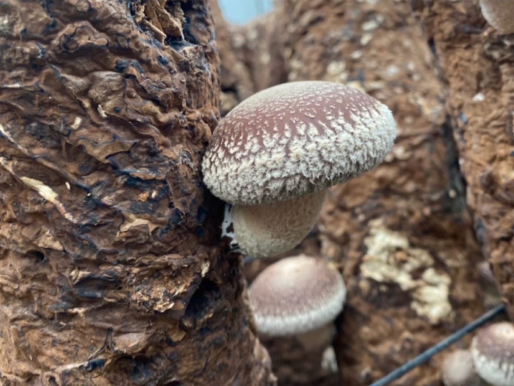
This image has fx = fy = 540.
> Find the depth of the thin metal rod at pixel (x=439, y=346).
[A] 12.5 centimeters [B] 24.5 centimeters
B
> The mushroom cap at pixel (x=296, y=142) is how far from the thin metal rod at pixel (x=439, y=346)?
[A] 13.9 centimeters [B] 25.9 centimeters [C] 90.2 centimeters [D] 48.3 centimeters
A
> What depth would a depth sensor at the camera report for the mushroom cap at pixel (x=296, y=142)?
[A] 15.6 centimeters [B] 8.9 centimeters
A
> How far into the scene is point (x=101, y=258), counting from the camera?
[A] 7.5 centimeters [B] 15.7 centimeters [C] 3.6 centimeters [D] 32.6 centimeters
B
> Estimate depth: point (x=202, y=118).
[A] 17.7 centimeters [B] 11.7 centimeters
A
